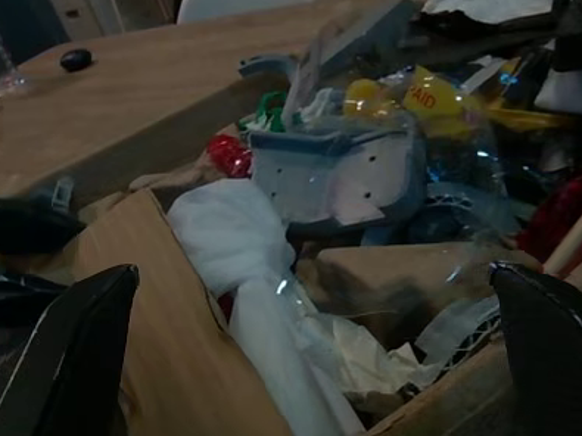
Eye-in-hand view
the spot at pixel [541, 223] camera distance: 20 cm.
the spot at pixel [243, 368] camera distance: 16 cm.
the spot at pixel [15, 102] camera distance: 78 cm.
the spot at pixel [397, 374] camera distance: 17 cm.
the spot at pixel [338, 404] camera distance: 16 cm.
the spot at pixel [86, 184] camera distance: 34 cm.
